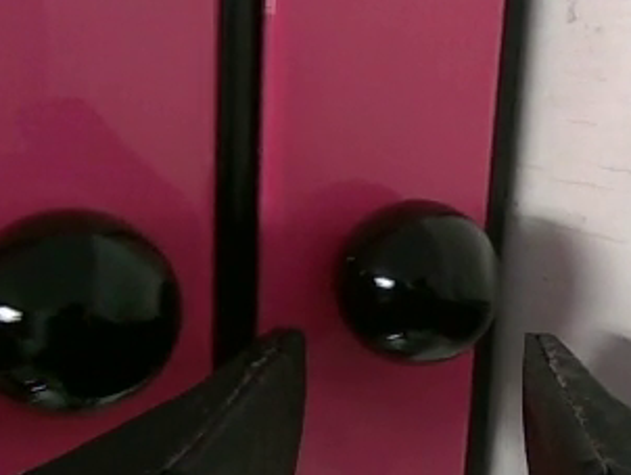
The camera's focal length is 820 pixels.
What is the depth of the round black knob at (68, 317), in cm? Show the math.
Real span ≈ 2.8 cm
Edges: (68, 214), (68, 409)
Span in pixels = 409 - 214 = 195 px
Distance from the camera = focal length · real span / span in pixels = 820 · 2.8 / 195 = 11.8 cm
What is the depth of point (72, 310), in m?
0.113
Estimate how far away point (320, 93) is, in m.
0.144
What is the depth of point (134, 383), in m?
0.123
